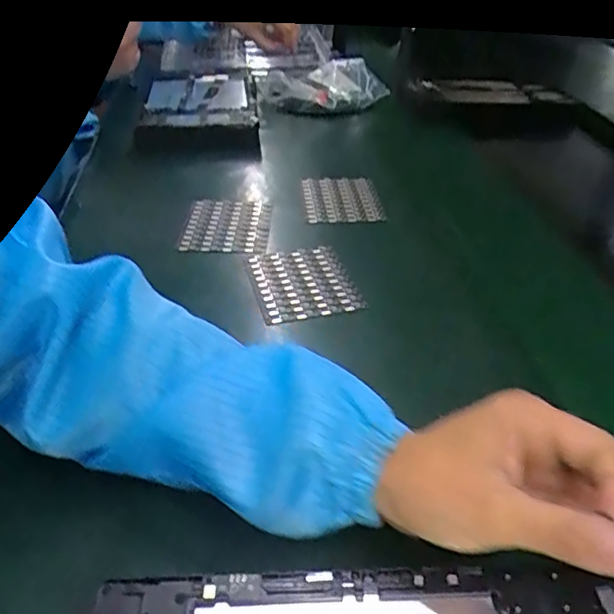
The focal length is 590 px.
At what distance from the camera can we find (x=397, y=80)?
0.955m

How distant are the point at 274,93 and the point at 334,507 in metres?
0.767

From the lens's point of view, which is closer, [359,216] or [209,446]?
[209,446]

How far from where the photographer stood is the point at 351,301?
0.478m

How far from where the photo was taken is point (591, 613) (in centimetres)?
25.4

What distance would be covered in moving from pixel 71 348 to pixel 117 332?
2.6 cm

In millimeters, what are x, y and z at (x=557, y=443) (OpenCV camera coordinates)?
(108, 59, 251)

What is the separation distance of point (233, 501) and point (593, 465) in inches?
6.26

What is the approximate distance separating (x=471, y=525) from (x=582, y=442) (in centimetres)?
5.9

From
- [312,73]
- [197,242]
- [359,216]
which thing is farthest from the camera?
[312,73]

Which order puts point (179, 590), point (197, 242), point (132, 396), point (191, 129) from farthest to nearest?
point (191, 129)
point (197, 242)
point (132, 396)
point (179, 590)

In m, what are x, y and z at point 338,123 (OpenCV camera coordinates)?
(0.047, -0.271, 0.866)

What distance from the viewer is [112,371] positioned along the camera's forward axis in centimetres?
31.6

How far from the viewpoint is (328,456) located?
267 mm

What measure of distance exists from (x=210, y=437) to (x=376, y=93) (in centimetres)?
72.5

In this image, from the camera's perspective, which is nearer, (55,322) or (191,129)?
(55,322)

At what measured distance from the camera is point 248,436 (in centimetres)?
28.4

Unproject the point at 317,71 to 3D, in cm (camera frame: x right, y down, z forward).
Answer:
(1.7, -37.0, 92.0)

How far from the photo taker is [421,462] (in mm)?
260

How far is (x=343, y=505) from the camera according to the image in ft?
0.913

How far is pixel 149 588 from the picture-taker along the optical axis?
261mm

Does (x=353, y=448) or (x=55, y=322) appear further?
(x=55, y=322)
